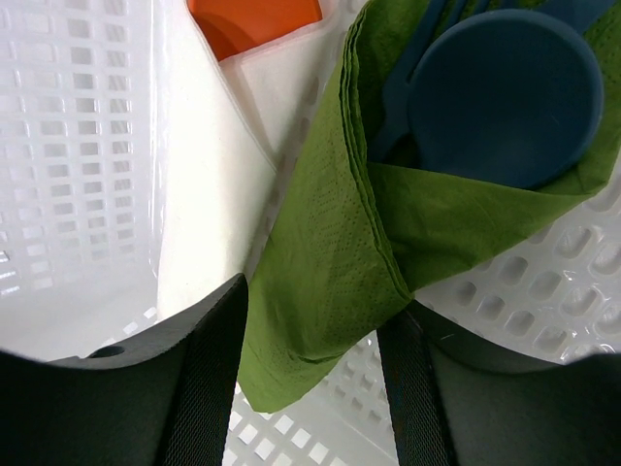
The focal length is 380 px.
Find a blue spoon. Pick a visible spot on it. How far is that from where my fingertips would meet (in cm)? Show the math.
Where the fingertips would meet: at (305, 278), depth: about 14.9 cm
Blue spoon: at (505, 97), depth: about 9.9 cm
Ahead = object depth - fingertip depth = 9.9 - 14.9 = -5.0 cm
Right of the fingertips: about 5.3 cm
Down from the fingertips: about -5.3 cm
Straight-line distance = sqrt(ahead^2 + right^2 + down^2) = sqrt((-5.0)^2 + 5.3^2 + (-5.3)^2) = 9.0 cm
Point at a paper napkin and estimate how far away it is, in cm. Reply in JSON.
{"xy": [320, 252], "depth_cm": 11.7}
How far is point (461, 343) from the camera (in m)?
0.081
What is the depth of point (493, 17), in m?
0.093
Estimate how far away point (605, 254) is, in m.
0.117
